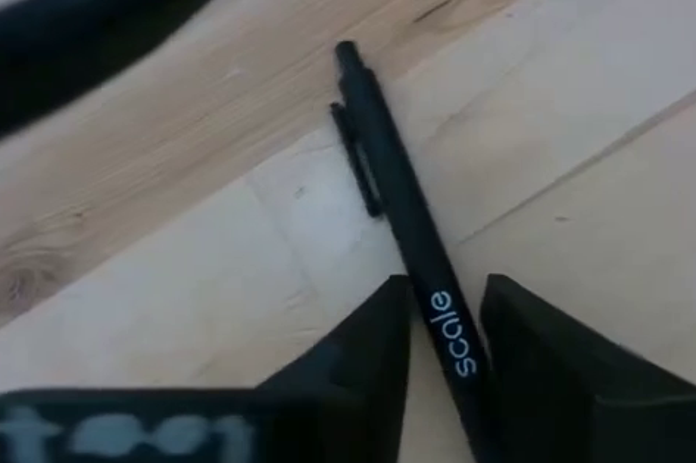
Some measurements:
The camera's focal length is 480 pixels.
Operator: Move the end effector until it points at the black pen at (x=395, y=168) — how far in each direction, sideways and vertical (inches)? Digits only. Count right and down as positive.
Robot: -0.5, -1.4
